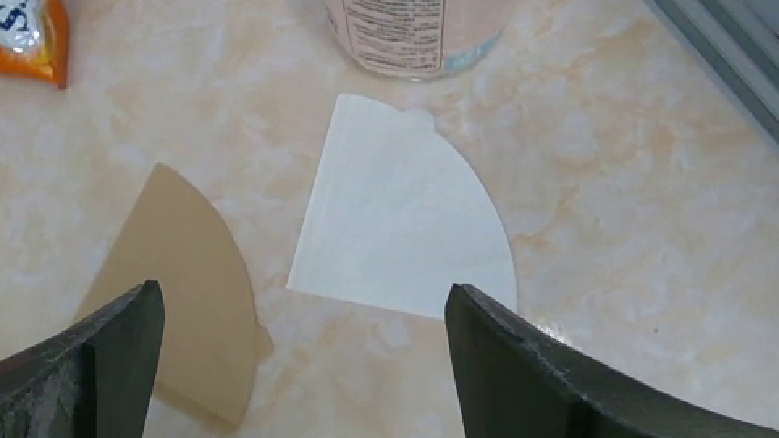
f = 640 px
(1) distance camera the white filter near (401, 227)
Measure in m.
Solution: 0.337m.
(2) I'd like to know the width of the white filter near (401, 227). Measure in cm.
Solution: 10.7cm.
